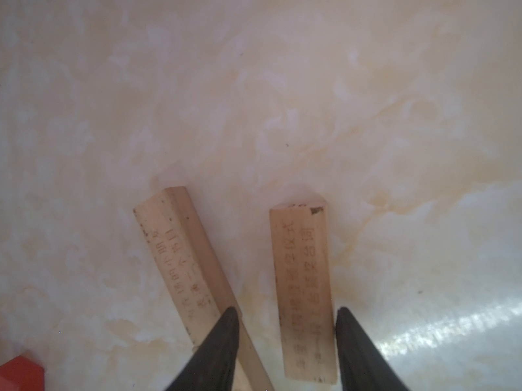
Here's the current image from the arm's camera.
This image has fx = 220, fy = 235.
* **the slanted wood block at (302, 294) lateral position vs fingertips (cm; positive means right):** +0.6
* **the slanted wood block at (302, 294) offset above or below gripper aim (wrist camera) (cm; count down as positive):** -1.4
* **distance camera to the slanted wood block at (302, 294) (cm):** 8.8
